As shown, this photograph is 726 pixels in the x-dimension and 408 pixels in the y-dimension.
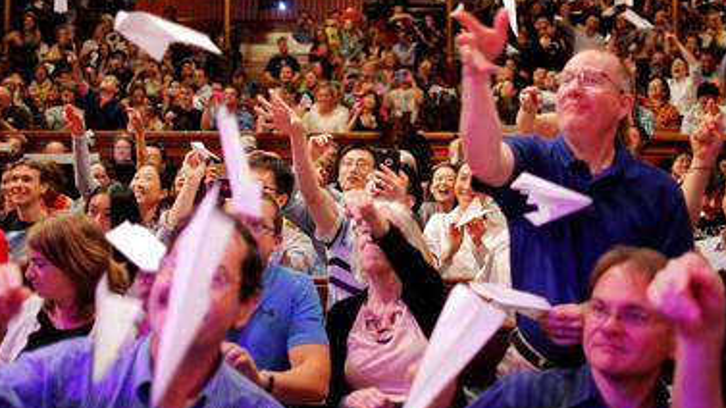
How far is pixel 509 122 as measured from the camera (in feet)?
26.7

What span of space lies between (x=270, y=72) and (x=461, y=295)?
9538 millimetres

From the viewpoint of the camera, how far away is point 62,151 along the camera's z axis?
663 cm

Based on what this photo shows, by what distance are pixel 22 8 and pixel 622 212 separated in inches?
511

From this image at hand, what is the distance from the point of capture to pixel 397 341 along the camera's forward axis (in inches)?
102

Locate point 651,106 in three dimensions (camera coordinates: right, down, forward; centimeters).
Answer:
(226, -76, 745)

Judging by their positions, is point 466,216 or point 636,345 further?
point 466,216

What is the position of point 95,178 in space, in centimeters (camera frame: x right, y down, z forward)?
(-144, -14, 521)

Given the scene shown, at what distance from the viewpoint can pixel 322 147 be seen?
14.2 ft

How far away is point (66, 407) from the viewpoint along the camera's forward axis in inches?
60.8

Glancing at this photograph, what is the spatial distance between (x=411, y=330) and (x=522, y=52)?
7525mm

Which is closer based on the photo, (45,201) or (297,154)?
(297,154)

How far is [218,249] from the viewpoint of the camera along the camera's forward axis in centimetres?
134

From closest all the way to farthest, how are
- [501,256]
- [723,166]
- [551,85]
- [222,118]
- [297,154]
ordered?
[222,118] < [297,154] < [501,256] < [723,166] < [551,85]

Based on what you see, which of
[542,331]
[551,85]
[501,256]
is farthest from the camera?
[551,85]

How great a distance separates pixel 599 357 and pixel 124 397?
2.46ft

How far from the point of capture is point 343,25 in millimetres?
11689

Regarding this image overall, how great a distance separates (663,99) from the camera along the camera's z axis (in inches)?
293

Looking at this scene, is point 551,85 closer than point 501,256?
No

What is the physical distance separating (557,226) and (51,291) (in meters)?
1.17

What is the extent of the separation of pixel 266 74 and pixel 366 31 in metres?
1.35

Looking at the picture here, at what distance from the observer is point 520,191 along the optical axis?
2.06 meters

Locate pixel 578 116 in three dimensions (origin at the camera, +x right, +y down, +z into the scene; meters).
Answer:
(0.48, -0.20, 2.14)
